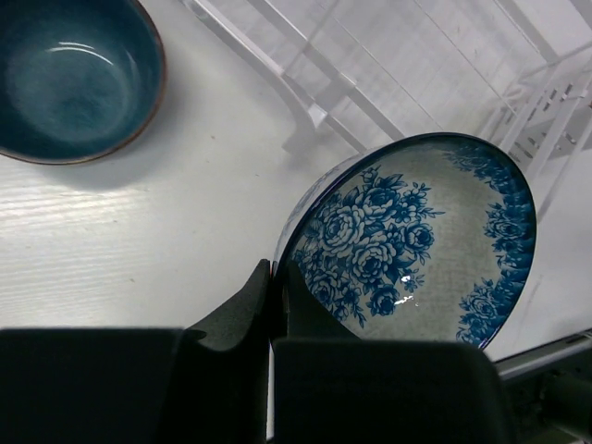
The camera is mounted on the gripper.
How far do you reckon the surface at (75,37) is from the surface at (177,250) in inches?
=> 7.4
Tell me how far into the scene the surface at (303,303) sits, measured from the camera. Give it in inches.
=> 3.8
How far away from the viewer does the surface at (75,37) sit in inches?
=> 11.1
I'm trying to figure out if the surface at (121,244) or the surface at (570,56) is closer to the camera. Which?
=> surface at (121,244)
